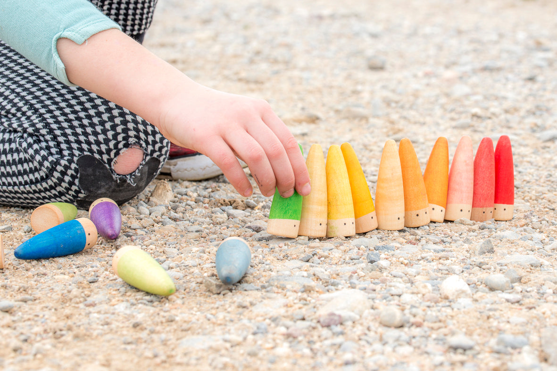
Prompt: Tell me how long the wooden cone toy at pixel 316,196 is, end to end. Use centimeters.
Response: About 7.0 centimeters.

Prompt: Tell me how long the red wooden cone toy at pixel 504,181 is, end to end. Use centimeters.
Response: About 6.8 centimeters.

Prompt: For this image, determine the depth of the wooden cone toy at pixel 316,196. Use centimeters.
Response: About 59.3 centimeters.

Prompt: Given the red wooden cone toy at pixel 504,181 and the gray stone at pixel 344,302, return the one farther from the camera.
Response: The red wooden cone toy.

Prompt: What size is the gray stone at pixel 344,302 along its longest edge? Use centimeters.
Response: About 3.2 centimeters.

